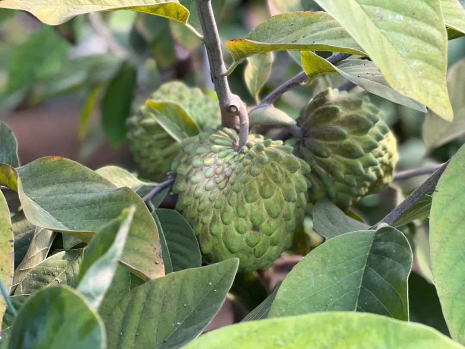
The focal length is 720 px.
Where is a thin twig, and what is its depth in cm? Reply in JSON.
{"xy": [297, 80], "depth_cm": 46.4}
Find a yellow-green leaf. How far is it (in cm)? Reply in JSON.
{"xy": [294, 36], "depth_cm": 39.0}
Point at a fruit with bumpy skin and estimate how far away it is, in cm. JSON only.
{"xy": [240, 196], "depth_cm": 44.0}
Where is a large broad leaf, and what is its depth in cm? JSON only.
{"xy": [88, 209], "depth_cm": 38.6}
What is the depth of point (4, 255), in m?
0.360
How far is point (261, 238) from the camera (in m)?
0.443
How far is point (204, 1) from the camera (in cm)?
39.2
